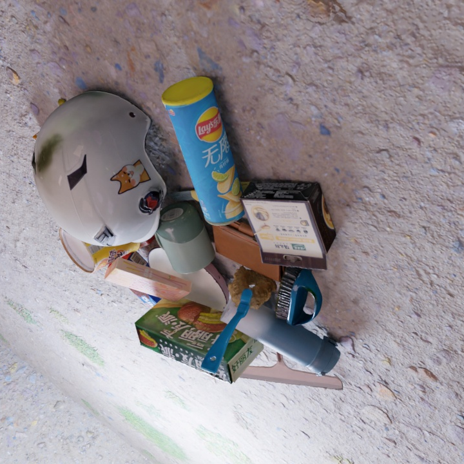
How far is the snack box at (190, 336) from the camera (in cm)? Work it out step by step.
Edges: (144, 314), (253, 360)
Physical size parallel to the image plane ≈ 23.3 cm
Size in the image = √((253 − 144)² + (360 − 314)²) = 118 px
Focal length ≈ 590 px
Depth = focal length × physical size ÷ size in the image = 590 × 23.3 ÷ 118 = 116.5 cm
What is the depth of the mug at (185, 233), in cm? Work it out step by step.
Edges: (167, 205), (199, 270)
Physical size parallel to the image plane ≈ 12.9 cm
Size in the image = √((199 − 167)² + (270 − 205)²) = 72 px
Depth = focal length × physical size ÷ size in the image = 590 × 12.9 ÷ 72 = 105.7 cm
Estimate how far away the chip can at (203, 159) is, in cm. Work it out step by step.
Edges: (184, 79), (224, 225)
Physical size parallel to the image plane ≈ 21.6 cm
Size in the image = √((224 − 184)² + (225 − 79)²) = 151 px
Depth = focal length × physical size ÷ size in the image = 590 × 21.6 ÷ 151 = 84.4 cm
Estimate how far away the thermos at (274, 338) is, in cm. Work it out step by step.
Edges: (226, 305), (337, 362)
Physical size parallel to the image plane ≈ 22.6 cm
Size in the image = √((337 − 226)² + (362 − 305)²) = 125 px
Depth = focal length × physical size ÷ size in the image = 590 × 22.6 ÷ 125 = 106.7 cm
